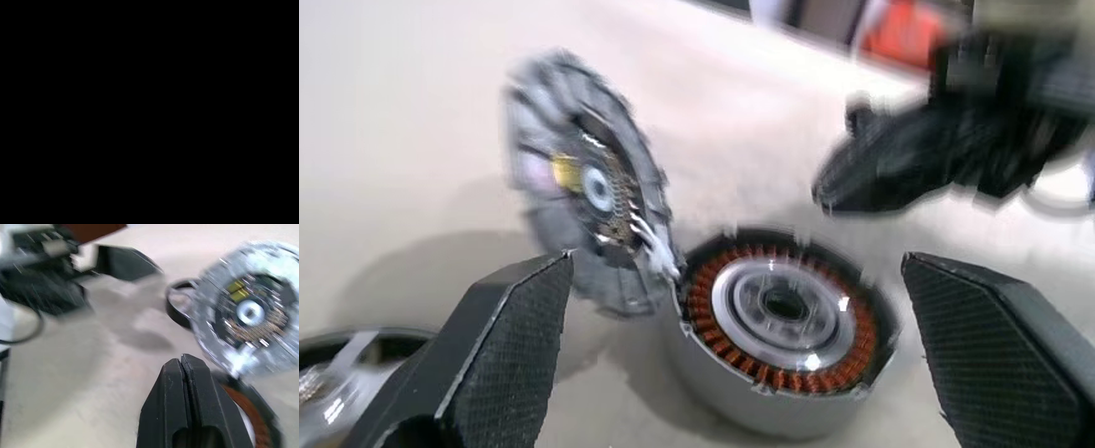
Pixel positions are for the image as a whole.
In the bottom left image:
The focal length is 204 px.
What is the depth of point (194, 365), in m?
0.080
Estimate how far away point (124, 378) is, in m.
0.216
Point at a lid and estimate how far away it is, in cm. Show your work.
Pixel: (258, 311)
Endpoints: (259, 242), (259, 375)
Size in the image = 375 - 242 = 133 px
Actual size: about 8.3 cm
Distance from the camera = focal length * actual size / size in the image = 204 * 8.3 / 133 = 12.7 cm
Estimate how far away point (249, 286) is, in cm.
13.3
